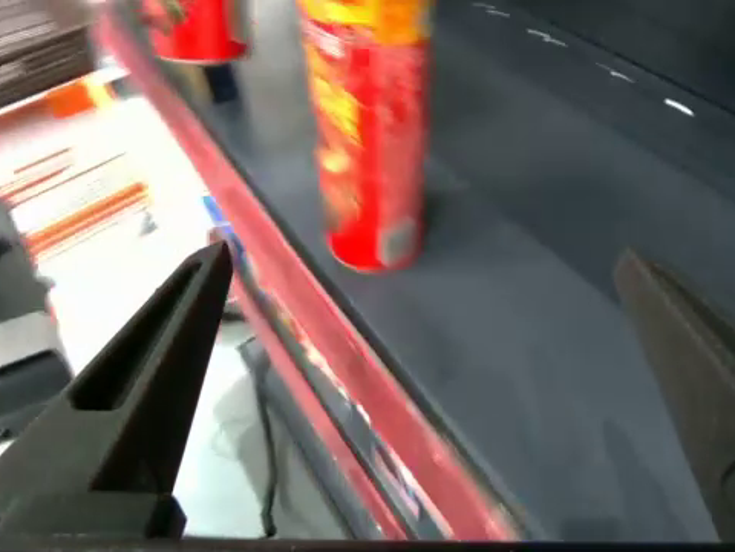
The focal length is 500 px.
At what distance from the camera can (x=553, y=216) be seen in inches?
15.01

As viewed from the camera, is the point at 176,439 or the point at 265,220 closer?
the point at 176,439

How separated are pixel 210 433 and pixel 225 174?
3.463 ft

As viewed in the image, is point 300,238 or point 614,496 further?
point 300,238

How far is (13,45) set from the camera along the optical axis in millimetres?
704

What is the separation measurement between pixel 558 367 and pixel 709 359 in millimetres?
228

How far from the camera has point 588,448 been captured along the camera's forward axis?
0.885ft

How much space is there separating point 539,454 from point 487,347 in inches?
2.79

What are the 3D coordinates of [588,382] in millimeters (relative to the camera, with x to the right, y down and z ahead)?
(133, 64, 294)

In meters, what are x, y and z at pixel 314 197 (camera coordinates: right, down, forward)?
(-0.042, -0.062, 0.400)

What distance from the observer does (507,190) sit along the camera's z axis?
1.318 feet

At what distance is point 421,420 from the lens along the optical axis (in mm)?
287

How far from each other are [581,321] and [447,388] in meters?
0.102

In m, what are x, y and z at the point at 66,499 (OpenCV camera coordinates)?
(-0.037, 0.028, 0.063)

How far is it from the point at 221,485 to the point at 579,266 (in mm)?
1207

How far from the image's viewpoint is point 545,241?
1.201 feet

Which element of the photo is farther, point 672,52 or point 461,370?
point 672,52

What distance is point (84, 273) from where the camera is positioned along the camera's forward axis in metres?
1.499

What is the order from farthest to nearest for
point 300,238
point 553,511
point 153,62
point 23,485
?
1. point 153,62
2. point 300,238
3. point 553,511
4. point 23,485

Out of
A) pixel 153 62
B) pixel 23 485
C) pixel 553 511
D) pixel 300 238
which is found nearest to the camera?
pixel 23 485

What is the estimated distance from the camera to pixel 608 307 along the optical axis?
1.073ft

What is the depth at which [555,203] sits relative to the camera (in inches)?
15.38

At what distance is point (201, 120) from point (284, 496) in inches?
41.29
